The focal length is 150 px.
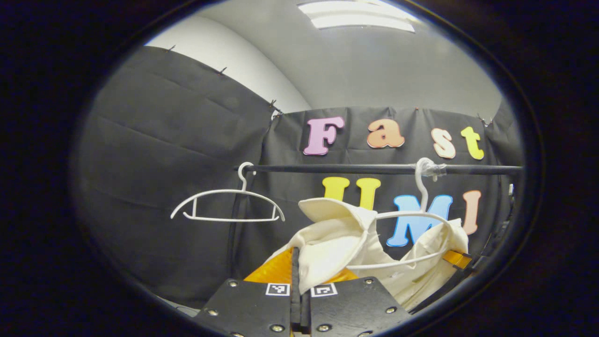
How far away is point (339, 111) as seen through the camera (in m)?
1.004

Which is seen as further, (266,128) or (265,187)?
(266,128)

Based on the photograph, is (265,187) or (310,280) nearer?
(310,280)

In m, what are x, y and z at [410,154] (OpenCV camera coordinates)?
(0.645, -0.116, 0.689)

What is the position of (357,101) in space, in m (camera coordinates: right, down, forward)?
(0.936, -1.287, 2.030)

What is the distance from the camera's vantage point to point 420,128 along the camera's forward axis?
0.689 metres

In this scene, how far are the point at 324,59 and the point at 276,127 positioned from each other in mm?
1312

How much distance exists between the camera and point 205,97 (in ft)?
2.564

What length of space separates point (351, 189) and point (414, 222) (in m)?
0.428

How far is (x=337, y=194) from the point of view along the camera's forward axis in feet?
2.665

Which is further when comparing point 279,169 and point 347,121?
point 347,121

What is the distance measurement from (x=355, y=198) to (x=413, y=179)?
0.357 meters

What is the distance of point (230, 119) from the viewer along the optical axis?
3.203ft

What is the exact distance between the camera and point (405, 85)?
1334 millimetres

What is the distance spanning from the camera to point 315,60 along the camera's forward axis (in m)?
1.417

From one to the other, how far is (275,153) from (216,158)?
0.436m

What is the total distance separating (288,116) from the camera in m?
1.209
